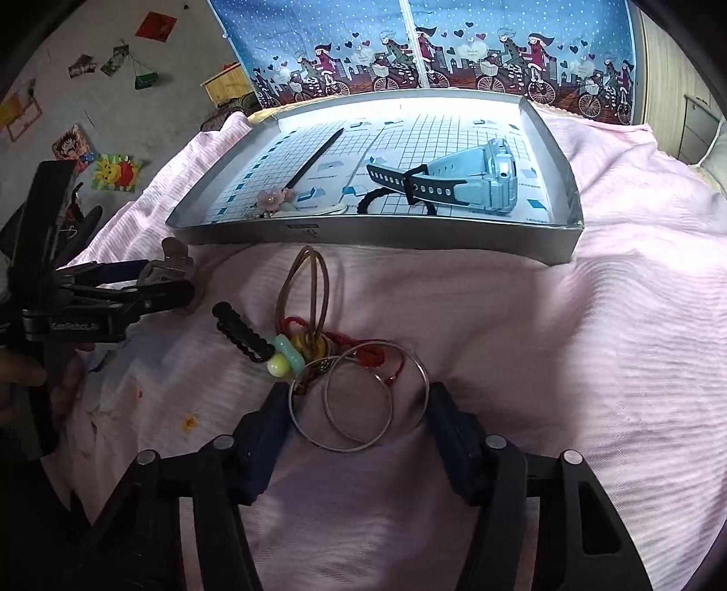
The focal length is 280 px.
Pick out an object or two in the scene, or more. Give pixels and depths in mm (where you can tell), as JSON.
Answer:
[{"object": "black wavy clip", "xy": [241, 332], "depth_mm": 136}, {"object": "pink bedspread", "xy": [568, 364], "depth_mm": 95}, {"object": "red cord", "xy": [364, 350]}]

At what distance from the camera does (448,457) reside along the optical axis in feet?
0.255

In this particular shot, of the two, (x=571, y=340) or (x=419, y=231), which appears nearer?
(x=571, y=340)

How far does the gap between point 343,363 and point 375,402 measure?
0.023m

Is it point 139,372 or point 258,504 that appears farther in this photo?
point 139,372

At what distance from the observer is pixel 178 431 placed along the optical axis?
105 mm

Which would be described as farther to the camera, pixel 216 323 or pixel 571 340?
pixel 216 323

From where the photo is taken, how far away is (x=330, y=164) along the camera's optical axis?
24.1 centimetres

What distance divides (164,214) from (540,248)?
0.387 metres

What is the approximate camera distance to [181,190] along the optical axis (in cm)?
29.4

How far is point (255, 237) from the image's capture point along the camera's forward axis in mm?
195

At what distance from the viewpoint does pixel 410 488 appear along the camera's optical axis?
8.8 cm

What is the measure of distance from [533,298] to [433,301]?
51 millimetres

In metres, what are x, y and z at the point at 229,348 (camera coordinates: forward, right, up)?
(0.137, -0.069, -0.017)

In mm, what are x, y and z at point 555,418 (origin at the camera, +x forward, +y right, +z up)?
(86, 78, -40)

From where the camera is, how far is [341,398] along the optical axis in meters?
0.117

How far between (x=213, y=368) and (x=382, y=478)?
98mm

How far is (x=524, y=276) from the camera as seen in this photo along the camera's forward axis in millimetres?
125
